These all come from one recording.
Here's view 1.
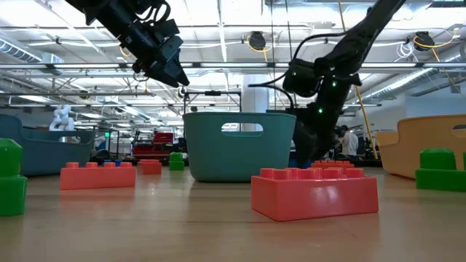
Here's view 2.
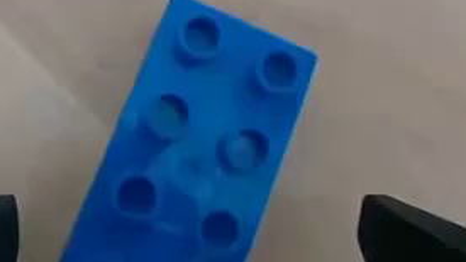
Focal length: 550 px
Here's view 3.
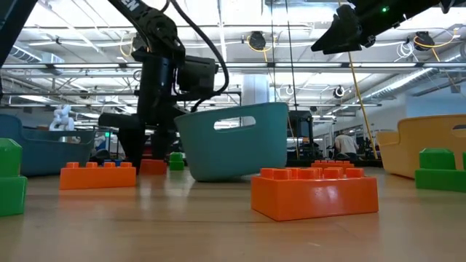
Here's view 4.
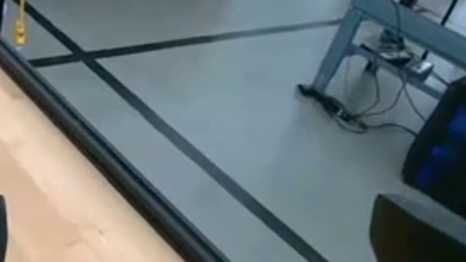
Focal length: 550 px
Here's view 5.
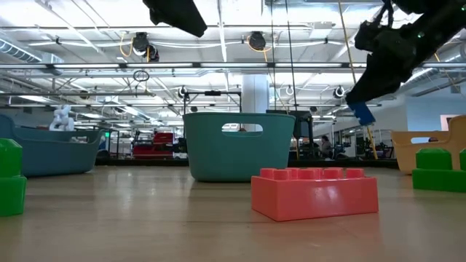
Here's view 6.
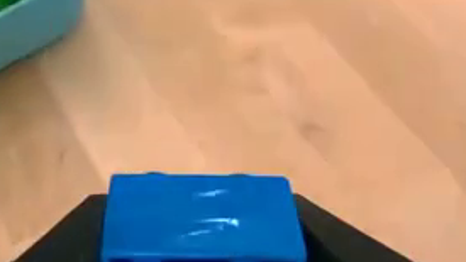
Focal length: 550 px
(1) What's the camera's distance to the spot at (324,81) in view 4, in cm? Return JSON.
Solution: {"result_cm": 286.6}
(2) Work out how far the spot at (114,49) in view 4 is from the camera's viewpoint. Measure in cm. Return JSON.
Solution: {"result_cm": 258.7}
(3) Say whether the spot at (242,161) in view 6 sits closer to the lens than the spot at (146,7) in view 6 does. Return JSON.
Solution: {"result": true}
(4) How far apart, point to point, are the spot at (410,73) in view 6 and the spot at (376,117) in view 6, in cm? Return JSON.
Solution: {"result_cm": 3.4}
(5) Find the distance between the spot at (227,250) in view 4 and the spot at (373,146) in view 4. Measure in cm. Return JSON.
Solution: {"result_cm": 115.2}
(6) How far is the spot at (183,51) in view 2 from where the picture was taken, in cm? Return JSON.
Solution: {"result_cm": 10.2}
